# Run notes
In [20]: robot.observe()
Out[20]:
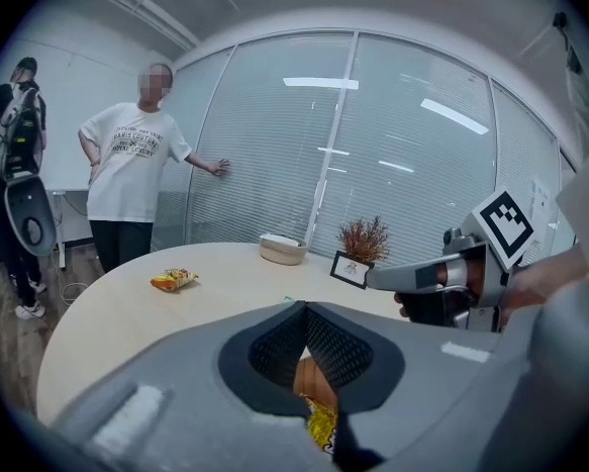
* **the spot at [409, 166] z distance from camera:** 25 inches
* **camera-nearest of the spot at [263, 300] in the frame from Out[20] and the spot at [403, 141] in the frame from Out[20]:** the spot at [263, 300] in the frame from Out[20]
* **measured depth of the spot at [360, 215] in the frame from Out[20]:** 30 inches
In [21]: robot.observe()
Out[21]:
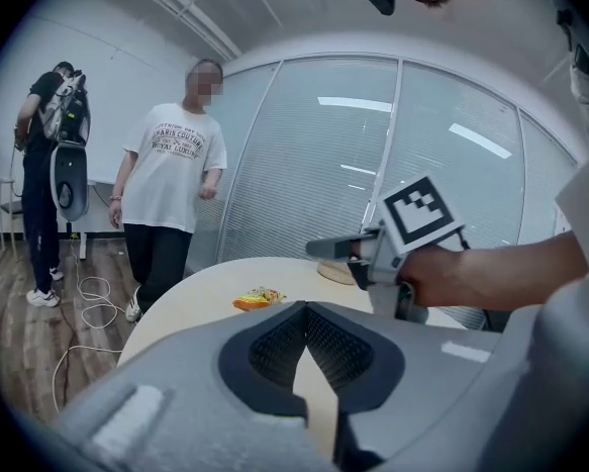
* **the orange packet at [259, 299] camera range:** 12 inches
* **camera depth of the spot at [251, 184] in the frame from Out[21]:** 45 inches
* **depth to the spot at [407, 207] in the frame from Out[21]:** 5 inches
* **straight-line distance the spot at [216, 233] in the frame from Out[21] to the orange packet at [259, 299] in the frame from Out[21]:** 48 inches
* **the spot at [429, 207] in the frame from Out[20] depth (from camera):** 25 inches
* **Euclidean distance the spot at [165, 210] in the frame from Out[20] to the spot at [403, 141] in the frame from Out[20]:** 80 inches
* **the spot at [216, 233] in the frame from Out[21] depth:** 52 inches
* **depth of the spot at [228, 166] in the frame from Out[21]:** 49 inches
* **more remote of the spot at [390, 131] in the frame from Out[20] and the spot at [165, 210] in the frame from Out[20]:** the spot at [165, 210] in the frame from Out[20]
